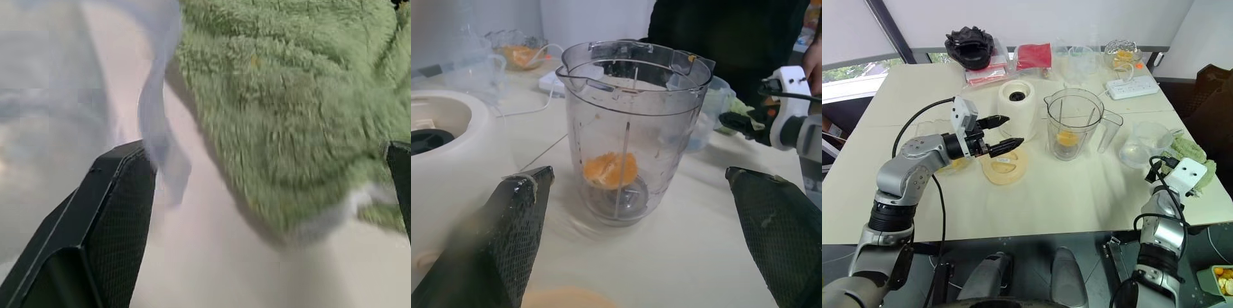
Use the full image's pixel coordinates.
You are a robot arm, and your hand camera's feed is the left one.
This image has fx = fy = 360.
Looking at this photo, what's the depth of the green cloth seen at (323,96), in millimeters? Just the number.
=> 124
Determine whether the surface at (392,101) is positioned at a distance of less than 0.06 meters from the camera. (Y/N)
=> N
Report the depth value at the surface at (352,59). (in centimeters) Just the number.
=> 15
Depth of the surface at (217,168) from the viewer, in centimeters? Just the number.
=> 15
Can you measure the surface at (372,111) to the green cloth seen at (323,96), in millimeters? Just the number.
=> 18
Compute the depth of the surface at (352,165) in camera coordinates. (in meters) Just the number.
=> 0.12
